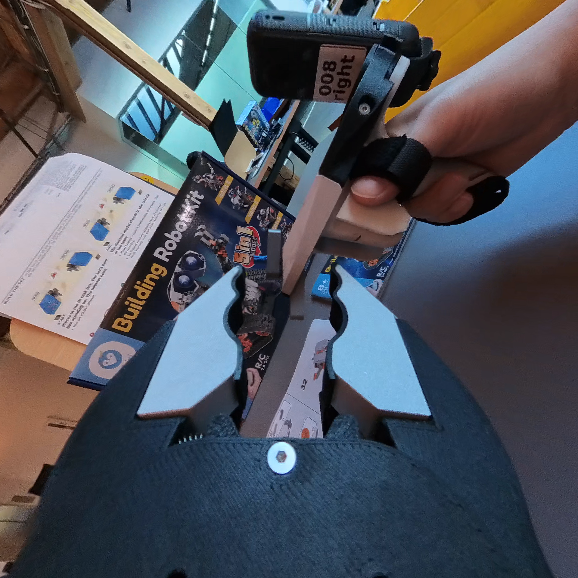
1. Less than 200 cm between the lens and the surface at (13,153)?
No
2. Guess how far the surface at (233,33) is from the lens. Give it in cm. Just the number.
432.1
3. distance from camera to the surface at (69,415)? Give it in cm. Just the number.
495.3
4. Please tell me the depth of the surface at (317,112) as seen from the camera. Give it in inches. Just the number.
166.3
